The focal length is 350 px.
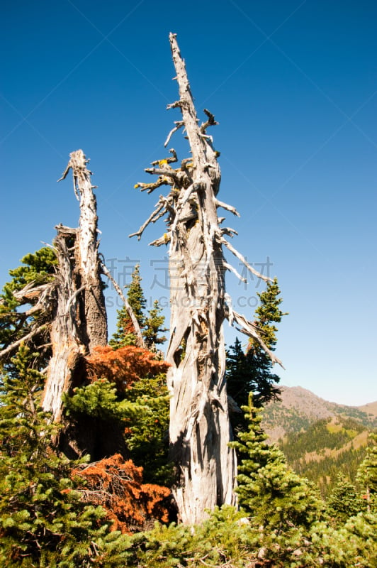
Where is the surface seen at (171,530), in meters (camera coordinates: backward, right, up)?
(-6.27, -0.31, -4.41)

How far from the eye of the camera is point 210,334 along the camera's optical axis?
1228cm

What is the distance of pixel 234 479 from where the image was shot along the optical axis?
11625 mm

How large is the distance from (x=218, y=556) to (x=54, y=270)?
8.71 meters

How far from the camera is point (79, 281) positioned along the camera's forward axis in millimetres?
11195

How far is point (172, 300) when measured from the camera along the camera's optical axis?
14148mm

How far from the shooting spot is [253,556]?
6406 millimetres

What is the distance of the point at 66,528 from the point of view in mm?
4953

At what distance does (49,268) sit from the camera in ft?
37.7

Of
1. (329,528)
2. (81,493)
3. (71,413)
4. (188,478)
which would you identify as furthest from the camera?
(188,478)

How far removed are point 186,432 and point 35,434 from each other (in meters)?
6.73

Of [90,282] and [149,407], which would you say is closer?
[149,407]

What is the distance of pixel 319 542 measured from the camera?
5.91 meters

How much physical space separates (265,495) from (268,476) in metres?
0.59

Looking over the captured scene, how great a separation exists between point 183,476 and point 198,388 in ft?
8.82

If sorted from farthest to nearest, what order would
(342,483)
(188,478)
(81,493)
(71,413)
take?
(342,483), (188,478), (71,413), (81,493)

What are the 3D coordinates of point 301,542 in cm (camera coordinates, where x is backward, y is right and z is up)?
(-623, 201, -458)

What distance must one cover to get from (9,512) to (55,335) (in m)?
5.00

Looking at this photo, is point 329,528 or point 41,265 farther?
point 41,265

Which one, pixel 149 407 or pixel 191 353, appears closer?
pixel 149 407

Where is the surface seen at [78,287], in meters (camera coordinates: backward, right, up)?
(-11.12, -3.50, -0.10)

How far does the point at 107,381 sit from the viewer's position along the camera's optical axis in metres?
8.08

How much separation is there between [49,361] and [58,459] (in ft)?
12.9
